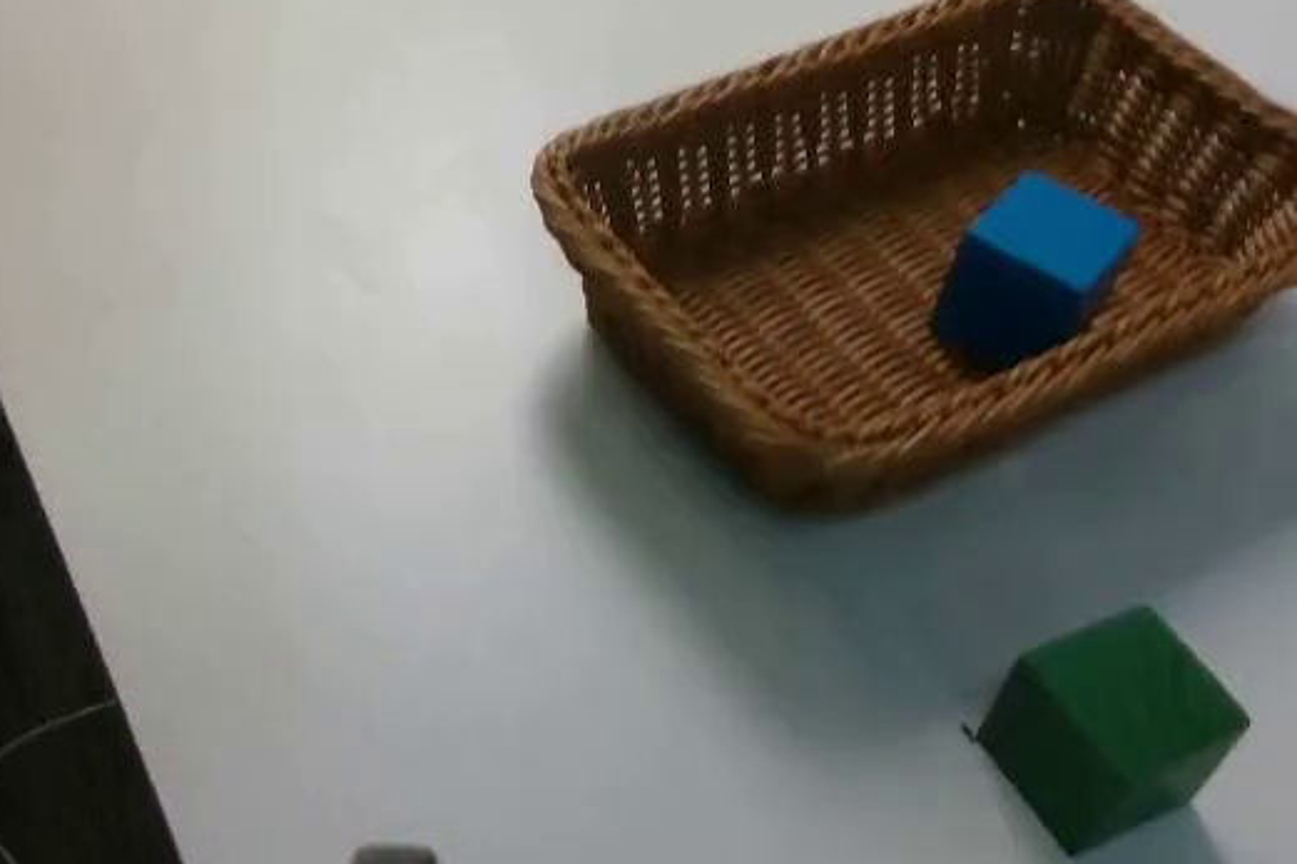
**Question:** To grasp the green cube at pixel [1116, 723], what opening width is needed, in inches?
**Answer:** 2.7 inches

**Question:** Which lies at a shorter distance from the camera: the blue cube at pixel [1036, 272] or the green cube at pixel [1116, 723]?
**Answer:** the green cube

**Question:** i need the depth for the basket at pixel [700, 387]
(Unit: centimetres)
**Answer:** 51.4 centimetres

